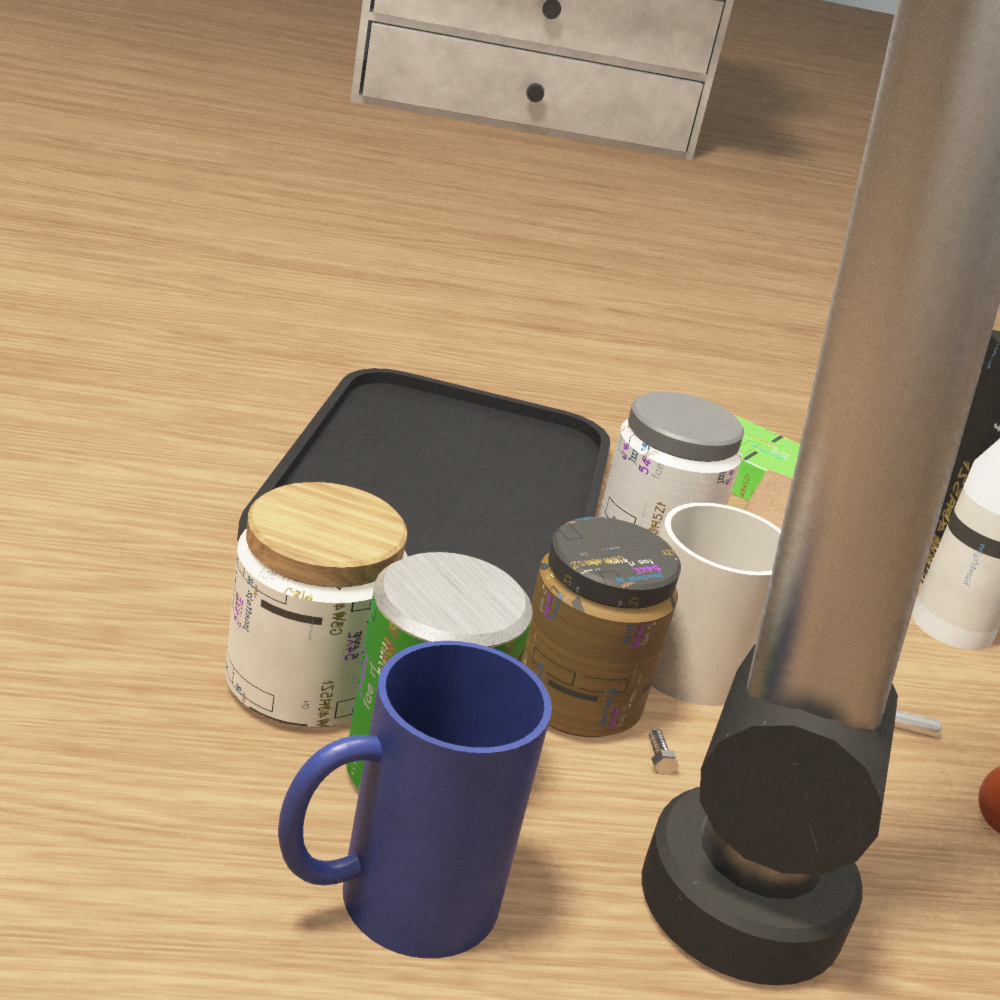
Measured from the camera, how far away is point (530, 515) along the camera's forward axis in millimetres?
871

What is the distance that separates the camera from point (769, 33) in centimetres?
361.3

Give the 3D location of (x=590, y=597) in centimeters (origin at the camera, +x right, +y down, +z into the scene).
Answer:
(4.6, 4.9, 63.2)

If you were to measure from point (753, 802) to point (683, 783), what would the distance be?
145 millimetres

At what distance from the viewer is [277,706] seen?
2.058 feet

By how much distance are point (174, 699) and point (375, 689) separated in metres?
0.130

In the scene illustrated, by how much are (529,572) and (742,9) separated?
3705 mm

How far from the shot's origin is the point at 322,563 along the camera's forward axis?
59.0 cm

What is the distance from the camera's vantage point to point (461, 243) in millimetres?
1381

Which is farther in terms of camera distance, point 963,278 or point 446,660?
point 446,660

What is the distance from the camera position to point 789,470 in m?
0.949

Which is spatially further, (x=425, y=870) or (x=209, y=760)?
(x=209, y=760)

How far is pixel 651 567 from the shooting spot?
64.5 cm

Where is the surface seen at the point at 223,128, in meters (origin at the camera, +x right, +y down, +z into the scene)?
(-0.356, -0.478, 1.611)

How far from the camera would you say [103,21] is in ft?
6.706

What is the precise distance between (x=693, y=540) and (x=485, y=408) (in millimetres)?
306

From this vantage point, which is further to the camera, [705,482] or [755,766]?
[705,482]

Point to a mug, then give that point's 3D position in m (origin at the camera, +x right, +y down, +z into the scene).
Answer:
[430,797], at (-0.027, 0.115, 0.486)

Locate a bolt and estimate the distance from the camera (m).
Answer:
(662, 753), 0.656 m
